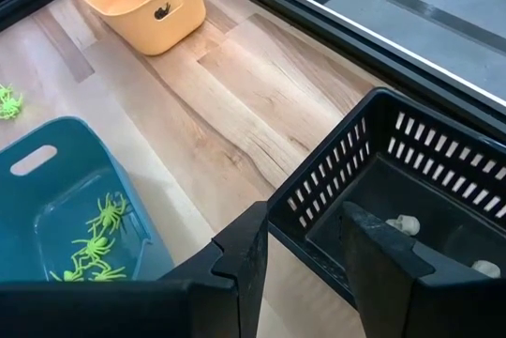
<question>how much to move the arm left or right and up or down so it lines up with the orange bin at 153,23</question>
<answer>About 13.5 cm to the left and 8.2 cm up.</answer>
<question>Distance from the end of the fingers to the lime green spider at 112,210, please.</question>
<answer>Approximately 19.1 cm.</answer>
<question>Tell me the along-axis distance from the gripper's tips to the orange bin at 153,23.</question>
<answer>About 22.7 cm.</answer>
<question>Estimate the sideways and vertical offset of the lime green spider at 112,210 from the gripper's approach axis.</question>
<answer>The sideways and vertical offset from the gripper's axis to the lime green spider at 112,210 is 14.2 cm to the left and 5.9 cm down.</answer>
